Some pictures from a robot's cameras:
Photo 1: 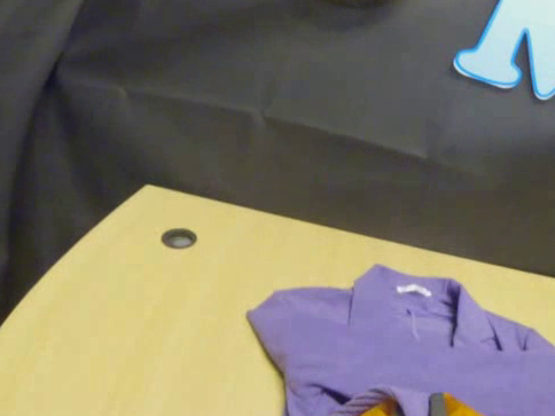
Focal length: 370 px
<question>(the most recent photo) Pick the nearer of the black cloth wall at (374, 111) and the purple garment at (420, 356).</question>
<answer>The purple garment</answer>
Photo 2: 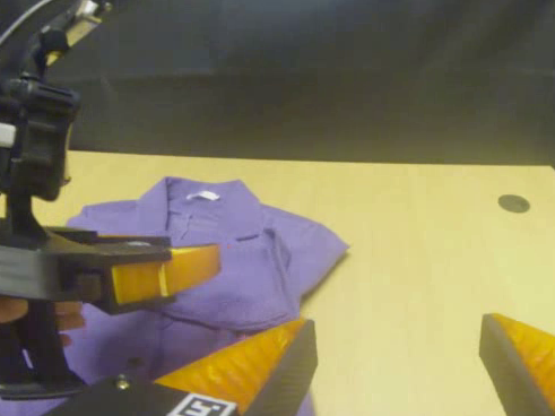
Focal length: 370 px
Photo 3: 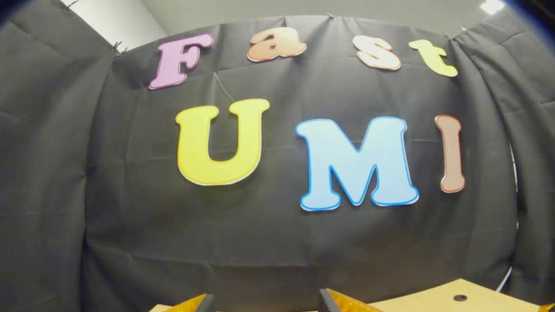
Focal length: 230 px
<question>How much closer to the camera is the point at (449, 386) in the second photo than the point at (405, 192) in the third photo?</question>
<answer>0.406 meters</answer>
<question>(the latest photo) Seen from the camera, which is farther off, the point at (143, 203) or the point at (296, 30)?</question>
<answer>The point at (296, 30)</answer>
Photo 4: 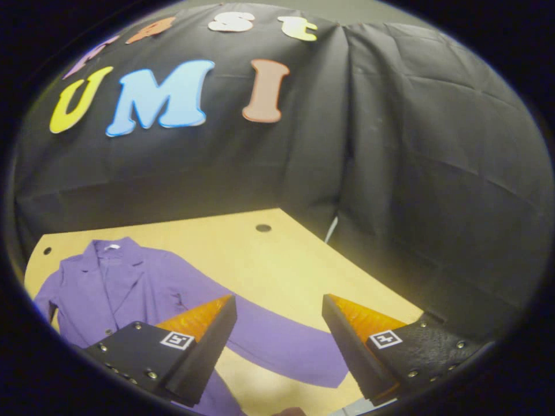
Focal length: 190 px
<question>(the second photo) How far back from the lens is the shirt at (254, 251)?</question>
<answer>About 0.413 meters</answer>
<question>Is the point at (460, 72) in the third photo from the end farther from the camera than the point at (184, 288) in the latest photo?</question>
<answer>Yes</answer>
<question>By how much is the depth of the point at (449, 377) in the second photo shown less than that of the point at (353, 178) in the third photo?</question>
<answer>0.431 meters</answer>
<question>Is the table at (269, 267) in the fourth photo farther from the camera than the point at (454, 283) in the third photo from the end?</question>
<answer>Yes</answer>
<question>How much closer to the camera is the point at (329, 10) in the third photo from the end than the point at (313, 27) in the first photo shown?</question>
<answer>0.156 meters</answer>
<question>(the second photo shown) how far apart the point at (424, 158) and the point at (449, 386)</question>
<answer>About 0.457 meters</answer>
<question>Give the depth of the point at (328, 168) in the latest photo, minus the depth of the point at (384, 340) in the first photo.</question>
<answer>0.296 meters</answer>
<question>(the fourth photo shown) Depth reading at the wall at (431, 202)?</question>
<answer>About 0.447 meters</answer>
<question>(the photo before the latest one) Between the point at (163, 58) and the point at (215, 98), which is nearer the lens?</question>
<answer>The point at (215, 98)</answer>
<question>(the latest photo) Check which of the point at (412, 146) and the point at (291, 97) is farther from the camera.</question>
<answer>The point at (291, 97)</answer>
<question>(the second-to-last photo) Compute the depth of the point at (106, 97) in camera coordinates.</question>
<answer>About 1.035 meters</answer>
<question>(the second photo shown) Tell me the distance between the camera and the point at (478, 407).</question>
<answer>About 0.229 meters</answer>
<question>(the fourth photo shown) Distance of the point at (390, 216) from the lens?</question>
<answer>About 0.579 meters</answer>
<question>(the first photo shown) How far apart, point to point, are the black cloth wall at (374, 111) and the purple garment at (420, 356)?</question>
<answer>About 0.493 meters</answer>
